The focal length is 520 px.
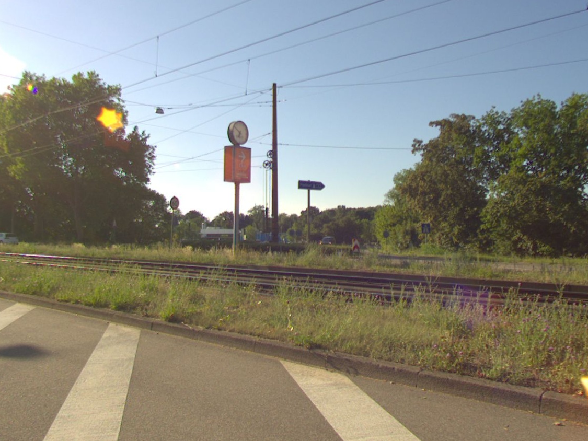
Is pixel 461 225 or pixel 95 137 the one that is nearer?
pixel 461 225

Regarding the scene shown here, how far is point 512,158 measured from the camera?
37.3 m

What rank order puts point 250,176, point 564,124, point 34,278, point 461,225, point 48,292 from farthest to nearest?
1. point 461,225
2. point 564,124
3. point 250,176
4. point 34,278
5. point 48,292

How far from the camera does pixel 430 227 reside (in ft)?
147

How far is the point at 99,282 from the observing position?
10.2 meters

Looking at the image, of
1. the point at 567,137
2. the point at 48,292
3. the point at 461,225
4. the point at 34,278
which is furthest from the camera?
the point at 461,225

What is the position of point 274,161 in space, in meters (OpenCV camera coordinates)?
(-1.41, -4.07, 36.94)

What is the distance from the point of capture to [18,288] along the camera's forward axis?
1014 cm

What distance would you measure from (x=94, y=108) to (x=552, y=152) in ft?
146

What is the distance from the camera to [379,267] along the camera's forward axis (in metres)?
14.6

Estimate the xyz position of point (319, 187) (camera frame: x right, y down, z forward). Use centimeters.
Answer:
(168, -212, 3479)

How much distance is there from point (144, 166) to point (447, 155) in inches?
1330

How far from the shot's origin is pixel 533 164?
39.1 m

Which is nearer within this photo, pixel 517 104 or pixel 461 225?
pixel 517 104

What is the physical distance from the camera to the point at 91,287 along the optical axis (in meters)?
8.71

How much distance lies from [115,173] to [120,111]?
10434mm

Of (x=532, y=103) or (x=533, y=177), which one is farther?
(x=532, y=103)

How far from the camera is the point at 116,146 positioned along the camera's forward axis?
183 feet

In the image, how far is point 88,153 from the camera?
52.3m

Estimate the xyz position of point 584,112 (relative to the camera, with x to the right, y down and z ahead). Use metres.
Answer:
(19.03, -6.86, 34.43)

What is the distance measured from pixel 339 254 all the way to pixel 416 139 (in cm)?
3068

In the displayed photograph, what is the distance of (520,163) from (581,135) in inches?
163

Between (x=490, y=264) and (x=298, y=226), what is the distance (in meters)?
42.4
